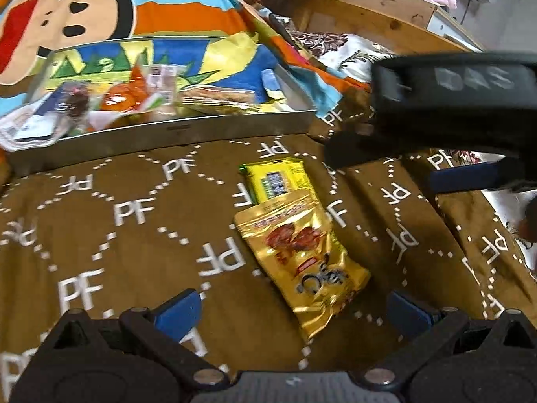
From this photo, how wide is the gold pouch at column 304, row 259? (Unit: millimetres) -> My estimate is 54 millimetres.
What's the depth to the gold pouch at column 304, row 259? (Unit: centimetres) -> The camera is 18.7 centimetres from the gold pouch at column 304, row 259.
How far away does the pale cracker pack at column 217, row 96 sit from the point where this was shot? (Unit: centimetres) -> 26.0 centimetres, roughly.
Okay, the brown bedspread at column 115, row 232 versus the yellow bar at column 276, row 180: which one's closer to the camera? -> The brown bedspread.
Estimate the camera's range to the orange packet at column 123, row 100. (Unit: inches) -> 9.0 inches, roughly.
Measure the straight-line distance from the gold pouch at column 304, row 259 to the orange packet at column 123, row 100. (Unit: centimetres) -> About 22.7 centimetres apart.
